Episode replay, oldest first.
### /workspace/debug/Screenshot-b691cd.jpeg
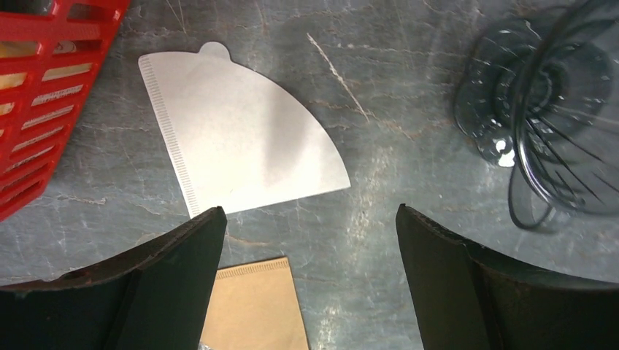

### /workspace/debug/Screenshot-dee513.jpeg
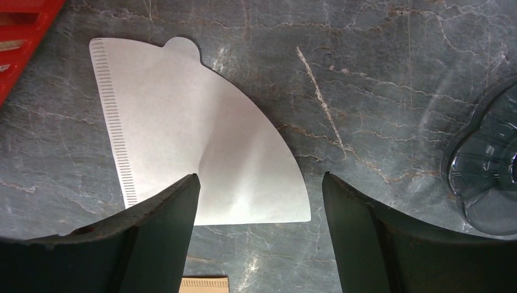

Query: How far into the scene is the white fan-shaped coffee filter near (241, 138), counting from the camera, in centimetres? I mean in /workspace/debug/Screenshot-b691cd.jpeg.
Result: about 21.3 cm
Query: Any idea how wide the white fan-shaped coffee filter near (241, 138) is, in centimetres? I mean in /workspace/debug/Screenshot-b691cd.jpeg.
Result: about 9.6 cm
